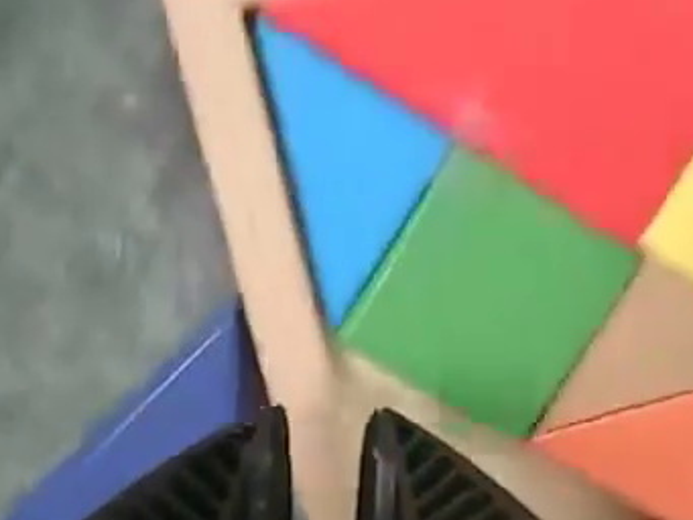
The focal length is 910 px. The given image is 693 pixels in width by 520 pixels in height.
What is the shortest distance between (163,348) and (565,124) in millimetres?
72

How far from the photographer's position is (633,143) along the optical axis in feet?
0.464

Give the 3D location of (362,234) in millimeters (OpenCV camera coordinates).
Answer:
(2, -4, 140)

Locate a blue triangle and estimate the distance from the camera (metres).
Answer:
(352, 161), 0.138 metres

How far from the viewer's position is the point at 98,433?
0.481 feet

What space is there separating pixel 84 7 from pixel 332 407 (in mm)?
71

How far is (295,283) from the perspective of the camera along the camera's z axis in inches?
5.50

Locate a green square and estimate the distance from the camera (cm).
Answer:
(494, 295), 14.3 cm

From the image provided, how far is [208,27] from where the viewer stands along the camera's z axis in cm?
13.3

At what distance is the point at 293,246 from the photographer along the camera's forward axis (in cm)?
13.9

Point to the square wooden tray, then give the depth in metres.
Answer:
[210, 133], 0.136 metres

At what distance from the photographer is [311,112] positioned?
136 mm

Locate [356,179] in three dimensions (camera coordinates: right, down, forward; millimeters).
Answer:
(2, -12, 138)

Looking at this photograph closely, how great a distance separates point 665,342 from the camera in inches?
5.83

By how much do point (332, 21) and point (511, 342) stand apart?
5.6 centimetres

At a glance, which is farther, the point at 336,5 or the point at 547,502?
the point at 547,502

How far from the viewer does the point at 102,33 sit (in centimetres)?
13.9

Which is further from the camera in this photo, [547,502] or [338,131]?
[547,502]

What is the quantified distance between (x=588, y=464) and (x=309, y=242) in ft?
0.195

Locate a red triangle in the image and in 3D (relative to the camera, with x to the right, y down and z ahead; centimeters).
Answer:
(586, 31), at (3.6, -3.4, 13.8)
